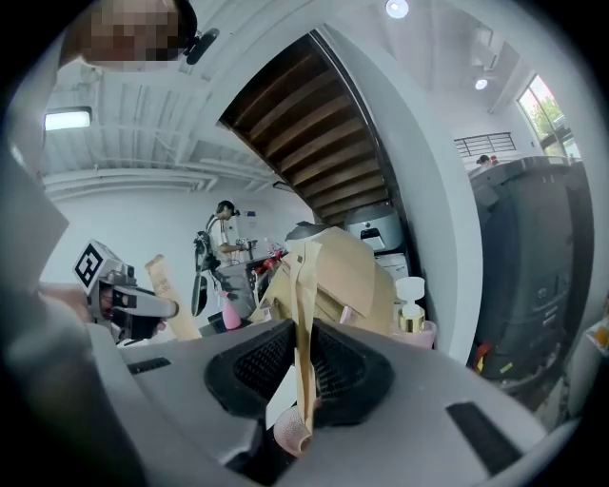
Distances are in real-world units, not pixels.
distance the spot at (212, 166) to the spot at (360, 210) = 7.1 feet.
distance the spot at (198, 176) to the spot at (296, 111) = 5.6 feet.
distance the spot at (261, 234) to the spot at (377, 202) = 7.9 feet.
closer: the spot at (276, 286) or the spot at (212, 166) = The spot at (276, 286).
